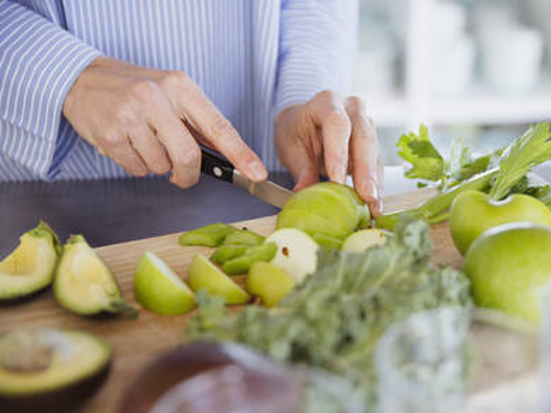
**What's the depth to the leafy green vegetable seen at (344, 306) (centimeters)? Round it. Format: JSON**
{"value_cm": 64}

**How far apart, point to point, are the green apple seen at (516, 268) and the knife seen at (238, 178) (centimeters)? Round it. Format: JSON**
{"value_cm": 33}

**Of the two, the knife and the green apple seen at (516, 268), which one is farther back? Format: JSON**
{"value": "knife"}

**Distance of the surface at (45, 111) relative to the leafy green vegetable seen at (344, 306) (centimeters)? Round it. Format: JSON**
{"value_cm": 45}

